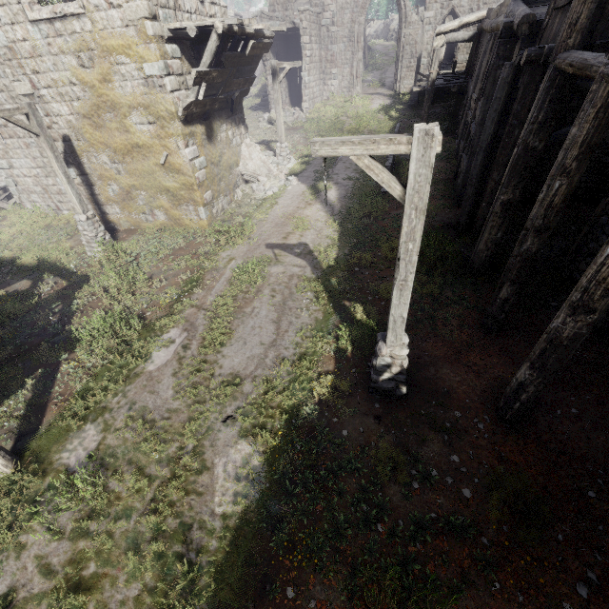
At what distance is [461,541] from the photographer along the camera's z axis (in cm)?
441

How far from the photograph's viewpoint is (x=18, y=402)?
7.21 meters

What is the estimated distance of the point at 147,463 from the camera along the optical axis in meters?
5.54

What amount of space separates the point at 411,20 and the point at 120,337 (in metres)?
32.1

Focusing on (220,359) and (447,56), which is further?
(447,56)

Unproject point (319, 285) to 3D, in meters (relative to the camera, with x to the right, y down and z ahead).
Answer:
(0.44, -0.56, 9.14)

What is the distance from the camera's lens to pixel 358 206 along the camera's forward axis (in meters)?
12.9

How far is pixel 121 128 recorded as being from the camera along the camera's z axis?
1092 cm

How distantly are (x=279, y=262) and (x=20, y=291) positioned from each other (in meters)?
9.43

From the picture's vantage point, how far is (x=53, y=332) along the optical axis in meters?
9.19

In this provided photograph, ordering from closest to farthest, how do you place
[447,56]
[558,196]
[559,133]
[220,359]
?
[558,196] < [220,359] < [559,133] < [447,56]

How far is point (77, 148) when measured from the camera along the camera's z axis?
38.7 feet

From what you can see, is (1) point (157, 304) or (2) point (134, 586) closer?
(2) point (134, 586)

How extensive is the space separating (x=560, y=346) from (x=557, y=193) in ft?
8.82

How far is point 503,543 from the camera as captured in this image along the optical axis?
4344 mm

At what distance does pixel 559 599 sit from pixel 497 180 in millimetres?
9705

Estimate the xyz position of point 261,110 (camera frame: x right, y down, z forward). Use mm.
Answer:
(-4346, -19436, 30562)

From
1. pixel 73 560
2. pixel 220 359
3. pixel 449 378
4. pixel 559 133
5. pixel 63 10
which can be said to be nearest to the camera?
pixel 73 560

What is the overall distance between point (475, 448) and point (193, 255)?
405 inches

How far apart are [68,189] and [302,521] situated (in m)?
13.0

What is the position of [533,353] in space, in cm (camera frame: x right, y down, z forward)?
(358, 77, 477)

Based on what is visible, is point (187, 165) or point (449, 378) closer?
point (449, 378)

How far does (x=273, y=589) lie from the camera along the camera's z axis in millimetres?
4180
